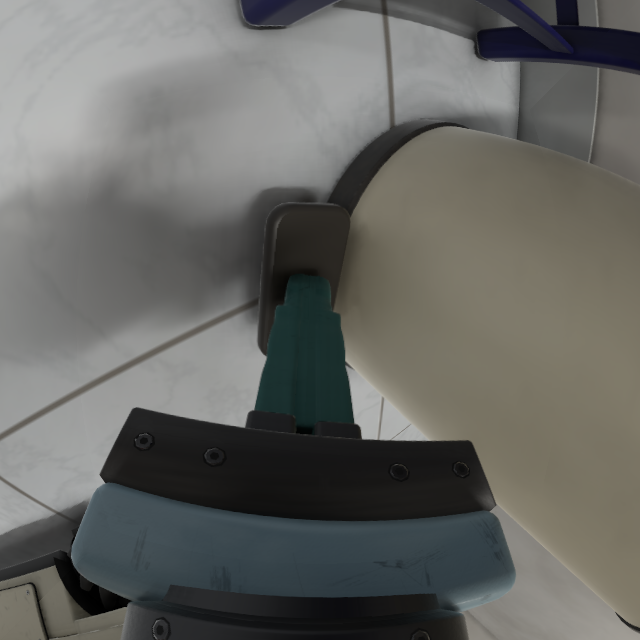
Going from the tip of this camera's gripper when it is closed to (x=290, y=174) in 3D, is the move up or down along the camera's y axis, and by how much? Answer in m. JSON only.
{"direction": "up", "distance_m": 0.071}

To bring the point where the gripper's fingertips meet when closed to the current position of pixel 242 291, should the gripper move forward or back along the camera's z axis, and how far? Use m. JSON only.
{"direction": "forward", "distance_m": 0.031}

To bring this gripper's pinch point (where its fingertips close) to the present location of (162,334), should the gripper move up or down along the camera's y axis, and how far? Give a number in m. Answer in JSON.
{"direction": "down", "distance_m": 0.026}

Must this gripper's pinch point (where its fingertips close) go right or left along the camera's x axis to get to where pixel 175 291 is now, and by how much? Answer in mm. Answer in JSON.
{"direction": "left", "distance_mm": 79}

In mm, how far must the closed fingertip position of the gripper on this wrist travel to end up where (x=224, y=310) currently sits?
65

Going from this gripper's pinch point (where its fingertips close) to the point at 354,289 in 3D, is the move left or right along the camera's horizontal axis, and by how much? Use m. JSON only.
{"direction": "right", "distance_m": 0.027}

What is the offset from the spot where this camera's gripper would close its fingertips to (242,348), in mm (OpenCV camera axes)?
(-50, 38, 55)

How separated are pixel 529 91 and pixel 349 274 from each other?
33.8 centimetres

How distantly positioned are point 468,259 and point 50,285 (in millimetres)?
210

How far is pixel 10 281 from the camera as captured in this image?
0.340 feet

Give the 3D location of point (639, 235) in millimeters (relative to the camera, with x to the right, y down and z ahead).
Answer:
(132, -35, 76)

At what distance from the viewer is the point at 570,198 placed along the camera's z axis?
3.95 inches

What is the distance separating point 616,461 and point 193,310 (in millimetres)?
231

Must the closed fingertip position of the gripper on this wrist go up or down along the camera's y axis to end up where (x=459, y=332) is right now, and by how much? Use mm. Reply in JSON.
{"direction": "down", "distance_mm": 22}

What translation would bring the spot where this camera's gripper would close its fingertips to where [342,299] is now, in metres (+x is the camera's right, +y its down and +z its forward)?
(0.021, 0.004, 0.028)

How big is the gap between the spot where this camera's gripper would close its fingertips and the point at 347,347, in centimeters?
6.6

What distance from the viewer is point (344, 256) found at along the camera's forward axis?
0.178 metres

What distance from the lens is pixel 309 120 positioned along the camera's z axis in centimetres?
15.9

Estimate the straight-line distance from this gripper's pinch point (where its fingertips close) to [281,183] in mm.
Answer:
68

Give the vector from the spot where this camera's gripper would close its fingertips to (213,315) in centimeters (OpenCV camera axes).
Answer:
(-6.3, 1.4, 2.7)
